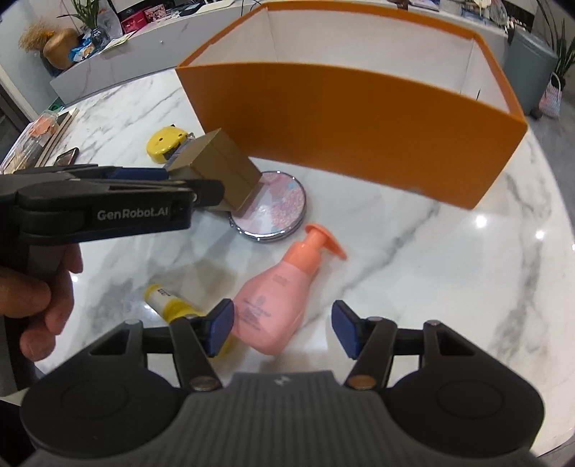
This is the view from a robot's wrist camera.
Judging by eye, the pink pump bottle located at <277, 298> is 6.8 in from the camera.
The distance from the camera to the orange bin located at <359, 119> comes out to 7.3 in.
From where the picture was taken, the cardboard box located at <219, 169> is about 8.0 in away.
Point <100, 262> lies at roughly 10.1 in from the camera.
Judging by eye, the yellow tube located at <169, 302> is 7.9 in from the camera.
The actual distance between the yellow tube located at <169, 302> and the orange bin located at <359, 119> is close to 8.2 in.
